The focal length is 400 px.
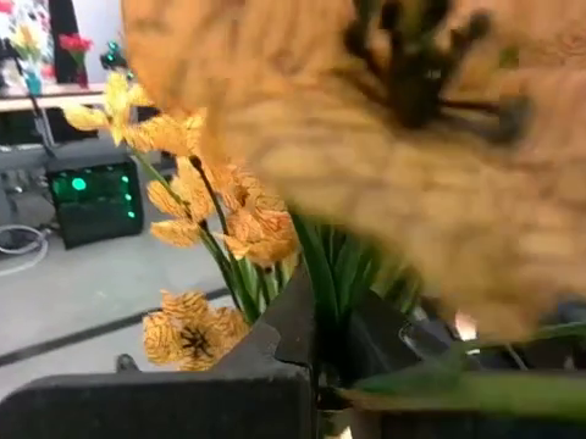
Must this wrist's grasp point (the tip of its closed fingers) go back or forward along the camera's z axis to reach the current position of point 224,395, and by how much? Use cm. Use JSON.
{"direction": "back", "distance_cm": 7.5}

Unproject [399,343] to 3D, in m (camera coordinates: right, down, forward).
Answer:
(0.018, 0.021, 0.066)

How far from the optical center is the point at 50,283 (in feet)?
6.666

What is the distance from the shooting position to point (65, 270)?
2129 mm

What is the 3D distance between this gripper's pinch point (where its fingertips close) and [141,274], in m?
2.171

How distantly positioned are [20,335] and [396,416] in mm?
2107

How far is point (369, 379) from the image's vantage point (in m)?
0.068

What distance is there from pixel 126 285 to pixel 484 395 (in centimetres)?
219.4

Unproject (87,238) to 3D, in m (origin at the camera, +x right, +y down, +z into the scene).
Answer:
(-1.259, 0.116, 2.392)

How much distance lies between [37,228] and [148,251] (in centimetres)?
78.2

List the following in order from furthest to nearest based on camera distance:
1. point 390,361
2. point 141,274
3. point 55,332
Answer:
point 141,274 → point 55,332 → point 390,361

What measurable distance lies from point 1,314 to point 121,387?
2286 millimetres

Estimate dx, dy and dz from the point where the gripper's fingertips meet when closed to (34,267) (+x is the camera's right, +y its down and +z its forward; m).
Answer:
(-1.433, 0.246, 2.034)

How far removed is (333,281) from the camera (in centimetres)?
8.2

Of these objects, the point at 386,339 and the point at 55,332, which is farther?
the point at 55,332

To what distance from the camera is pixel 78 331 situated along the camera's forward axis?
1745mm

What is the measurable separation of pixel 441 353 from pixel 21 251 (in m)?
2.740

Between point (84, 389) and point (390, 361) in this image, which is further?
point (390, 361)

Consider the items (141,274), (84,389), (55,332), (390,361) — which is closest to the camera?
(84,389)

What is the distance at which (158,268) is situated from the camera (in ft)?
7.012

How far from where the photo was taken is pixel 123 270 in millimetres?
2134

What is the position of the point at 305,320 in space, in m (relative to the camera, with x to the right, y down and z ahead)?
(0.002, 0.019, 0.075)

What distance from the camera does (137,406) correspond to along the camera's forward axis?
0.035m

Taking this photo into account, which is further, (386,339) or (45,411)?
(386,339)

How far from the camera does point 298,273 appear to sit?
99 millimetres

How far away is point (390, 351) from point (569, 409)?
30 millimetres
